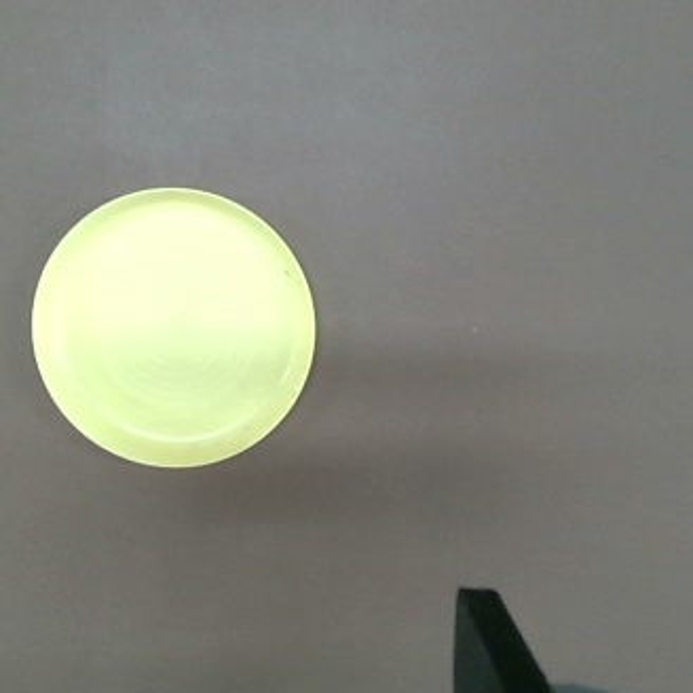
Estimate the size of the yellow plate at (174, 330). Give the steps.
True size ~ 18.7 cm
Edge pixels: (32, 327), (313, 327)
Size in the image = 313 - 32 = 281 px
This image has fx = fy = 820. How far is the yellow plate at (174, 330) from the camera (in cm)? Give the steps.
Distance = focal length * true size / size in the image = 820 * 18.7 / 281 = 54.6 cm
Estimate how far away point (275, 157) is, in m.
0.539
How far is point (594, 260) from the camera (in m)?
0.546
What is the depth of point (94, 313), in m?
0.551
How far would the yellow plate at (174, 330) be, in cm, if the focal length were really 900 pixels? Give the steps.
Distance = focal length * true size / size in the image = 900 * 18.7 / 281 = 59.9 cm
